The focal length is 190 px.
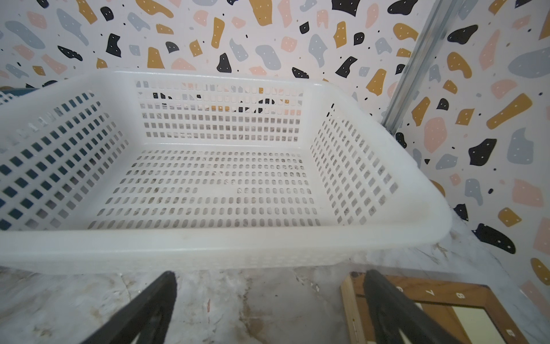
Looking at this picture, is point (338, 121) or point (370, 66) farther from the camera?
point (370, 66)

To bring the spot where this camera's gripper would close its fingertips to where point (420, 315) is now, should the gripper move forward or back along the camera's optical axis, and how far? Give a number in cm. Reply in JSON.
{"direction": "back", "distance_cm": 3.0}

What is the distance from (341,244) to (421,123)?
0.415 metres

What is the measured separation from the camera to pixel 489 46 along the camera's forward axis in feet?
0.955

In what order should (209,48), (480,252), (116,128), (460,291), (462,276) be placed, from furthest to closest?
(209,48) > (116,128) > (480,252) > (462,276) > (460,291)

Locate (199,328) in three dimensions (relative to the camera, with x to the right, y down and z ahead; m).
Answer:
(-0.057, 0.117, 0.153)

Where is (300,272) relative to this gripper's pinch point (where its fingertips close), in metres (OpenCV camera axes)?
(0.028, 0.043, 0.096)

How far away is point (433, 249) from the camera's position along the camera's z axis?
0.221m

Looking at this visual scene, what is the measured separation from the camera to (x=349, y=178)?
21.1cm

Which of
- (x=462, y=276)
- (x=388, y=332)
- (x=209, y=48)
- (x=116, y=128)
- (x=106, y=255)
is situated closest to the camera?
(x=388, y=332)

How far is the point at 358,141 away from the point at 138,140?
1.063 feet

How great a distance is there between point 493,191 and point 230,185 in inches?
14.55

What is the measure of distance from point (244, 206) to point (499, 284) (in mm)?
284

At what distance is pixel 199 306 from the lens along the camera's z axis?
6.48 inches

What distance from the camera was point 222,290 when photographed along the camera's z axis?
6.87 inches

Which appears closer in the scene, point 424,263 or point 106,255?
point 106,255

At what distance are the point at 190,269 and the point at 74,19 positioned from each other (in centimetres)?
51.3

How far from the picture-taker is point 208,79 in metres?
0.294

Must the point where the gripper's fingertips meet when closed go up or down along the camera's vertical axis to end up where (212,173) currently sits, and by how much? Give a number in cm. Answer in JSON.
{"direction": "up", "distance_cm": 4.8}

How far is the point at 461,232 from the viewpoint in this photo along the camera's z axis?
240mm

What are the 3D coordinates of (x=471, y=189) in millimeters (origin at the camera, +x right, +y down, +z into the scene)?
(312, 28, 300)

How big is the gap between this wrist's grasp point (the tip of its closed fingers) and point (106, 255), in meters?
0.096

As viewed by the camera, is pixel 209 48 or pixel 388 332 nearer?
pixel 388 332

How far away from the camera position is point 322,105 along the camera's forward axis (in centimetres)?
30.1

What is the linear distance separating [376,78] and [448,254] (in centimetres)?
34.8

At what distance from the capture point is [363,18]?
366mm

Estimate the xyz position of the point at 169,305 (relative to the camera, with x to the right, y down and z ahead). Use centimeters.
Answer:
(-4.7, 5.7, 8.8)
